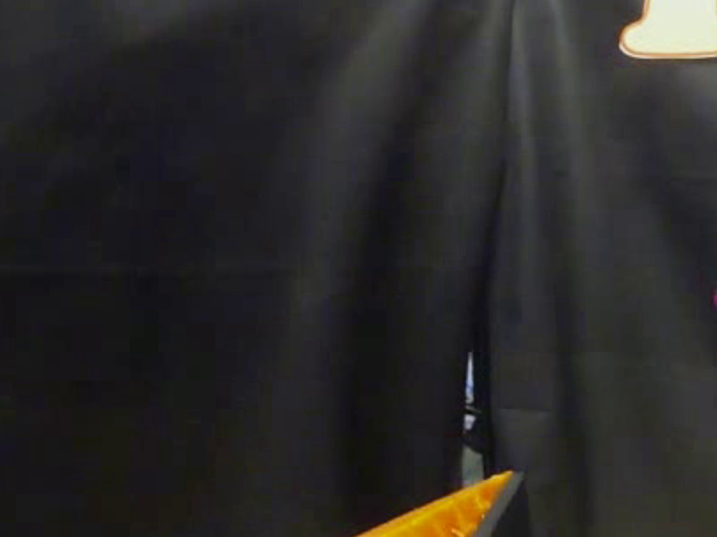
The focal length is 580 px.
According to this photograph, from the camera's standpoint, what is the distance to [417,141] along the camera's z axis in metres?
0.57

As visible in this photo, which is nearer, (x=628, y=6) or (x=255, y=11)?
(x=255, y=11)

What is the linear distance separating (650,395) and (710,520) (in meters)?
0.22

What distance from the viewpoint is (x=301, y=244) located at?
0.49 m

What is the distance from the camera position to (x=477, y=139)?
62.2 centimetres

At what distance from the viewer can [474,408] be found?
2.234ft

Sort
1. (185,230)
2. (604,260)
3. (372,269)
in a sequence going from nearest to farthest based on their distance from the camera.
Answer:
1. (185,230)
2. (372,269)
3. (604,260)

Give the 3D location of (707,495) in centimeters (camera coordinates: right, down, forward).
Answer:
(40.2, 34.7, 57.6)

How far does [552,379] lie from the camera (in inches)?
25.94

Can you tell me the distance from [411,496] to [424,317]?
0.22 metres

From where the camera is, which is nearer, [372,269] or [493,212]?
[372,269]

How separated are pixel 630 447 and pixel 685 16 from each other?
0.64m

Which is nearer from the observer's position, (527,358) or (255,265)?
(255,265)

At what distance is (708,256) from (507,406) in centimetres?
32.2

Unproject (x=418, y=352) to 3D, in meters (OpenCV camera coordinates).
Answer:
(0.060, 0.097, 0.587)

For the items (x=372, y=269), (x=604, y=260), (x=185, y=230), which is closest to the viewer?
(x=185, y=230)

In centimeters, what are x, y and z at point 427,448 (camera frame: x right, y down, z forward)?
(6.0, 22.0, 60.0)

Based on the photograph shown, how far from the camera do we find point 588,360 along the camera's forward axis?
2.134 feet

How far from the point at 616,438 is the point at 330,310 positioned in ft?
1.39

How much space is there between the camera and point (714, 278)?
1.810 ft

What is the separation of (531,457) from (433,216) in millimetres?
367

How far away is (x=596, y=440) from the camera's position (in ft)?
2.17

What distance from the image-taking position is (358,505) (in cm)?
51.9
